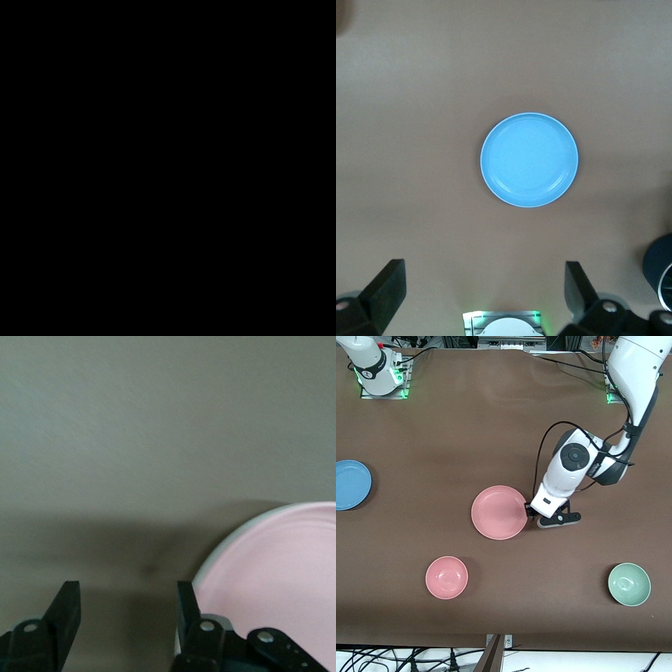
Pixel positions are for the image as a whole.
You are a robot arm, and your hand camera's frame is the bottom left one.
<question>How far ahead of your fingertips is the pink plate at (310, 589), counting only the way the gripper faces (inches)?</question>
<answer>Approximately 2.8in.</answer>
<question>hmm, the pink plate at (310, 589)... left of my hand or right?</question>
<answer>My answer: right.</answer>
